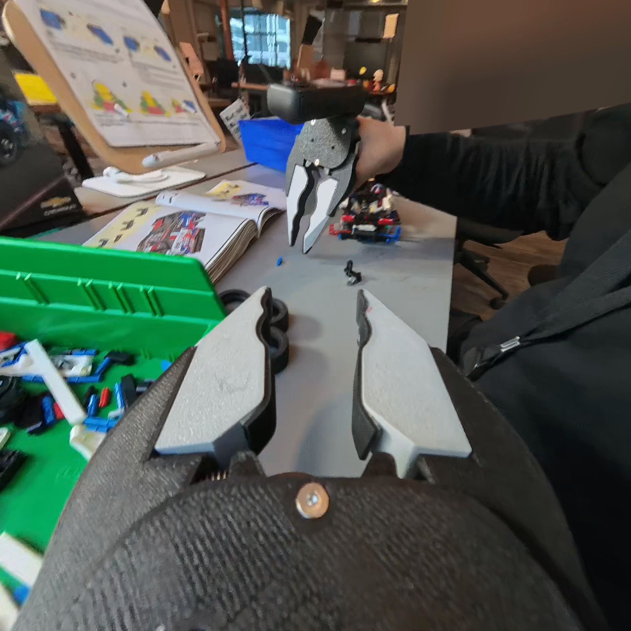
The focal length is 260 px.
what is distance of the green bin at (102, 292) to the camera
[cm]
Approx. 20.0 cm
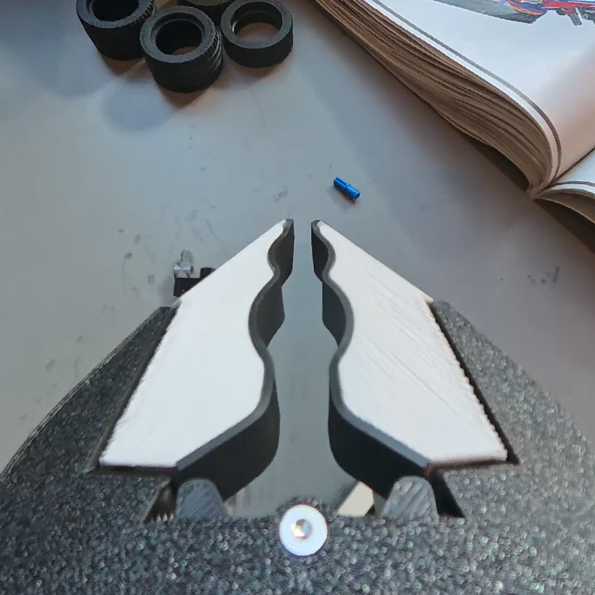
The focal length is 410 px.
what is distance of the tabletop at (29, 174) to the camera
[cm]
Approx. 22.2 cm
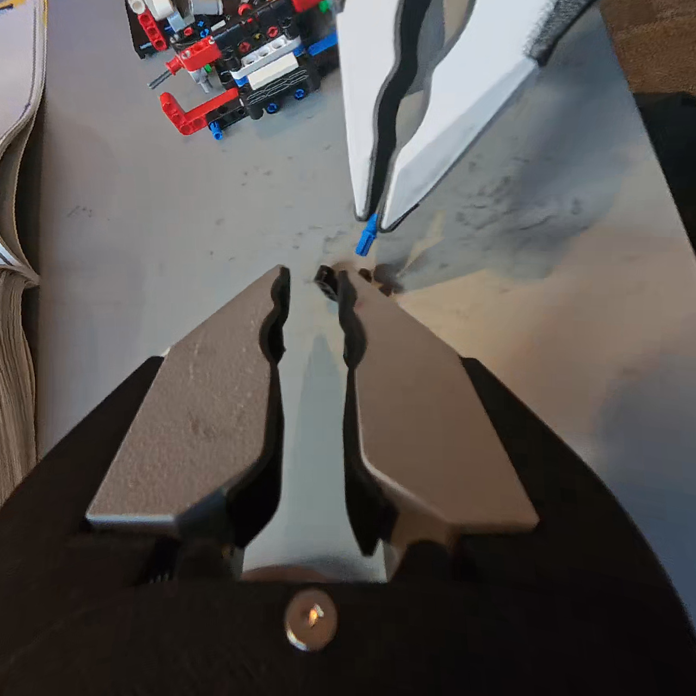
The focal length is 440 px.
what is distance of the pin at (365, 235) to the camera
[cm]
Approx. 15.6 cm
